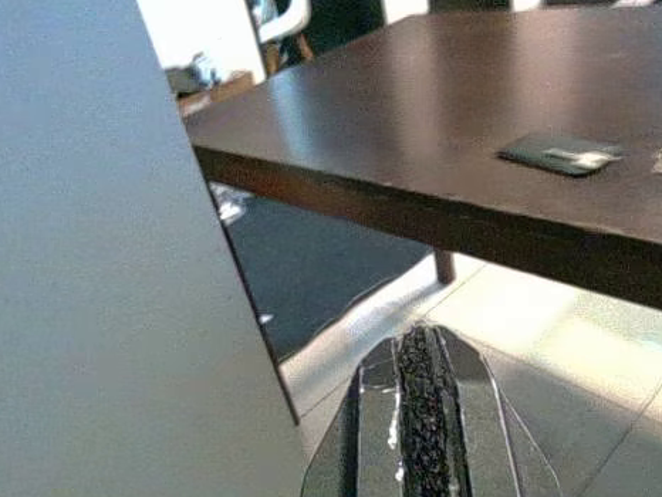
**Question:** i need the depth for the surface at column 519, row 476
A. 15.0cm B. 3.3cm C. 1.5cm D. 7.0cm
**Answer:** D

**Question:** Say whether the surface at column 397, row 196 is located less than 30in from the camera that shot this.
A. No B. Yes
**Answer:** B

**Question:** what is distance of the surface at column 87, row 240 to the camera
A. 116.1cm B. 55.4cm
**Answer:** B

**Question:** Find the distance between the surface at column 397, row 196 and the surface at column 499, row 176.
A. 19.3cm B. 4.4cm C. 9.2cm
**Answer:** C

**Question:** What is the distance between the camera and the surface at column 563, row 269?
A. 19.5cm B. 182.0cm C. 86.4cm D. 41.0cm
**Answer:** D

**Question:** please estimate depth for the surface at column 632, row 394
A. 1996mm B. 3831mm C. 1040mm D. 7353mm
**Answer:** C

